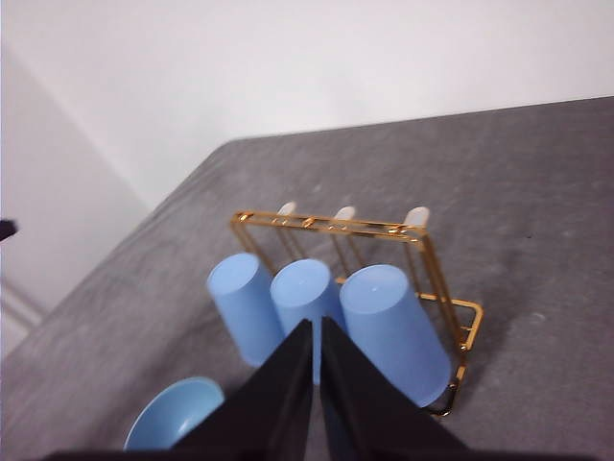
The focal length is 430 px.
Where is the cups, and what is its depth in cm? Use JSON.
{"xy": [389, 327], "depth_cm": 33.2}
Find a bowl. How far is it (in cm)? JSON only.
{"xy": [177, 413], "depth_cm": 49.5}
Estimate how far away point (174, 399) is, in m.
0.493
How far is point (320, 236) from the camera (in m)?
0.678
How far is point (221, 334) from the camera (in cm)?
60.9
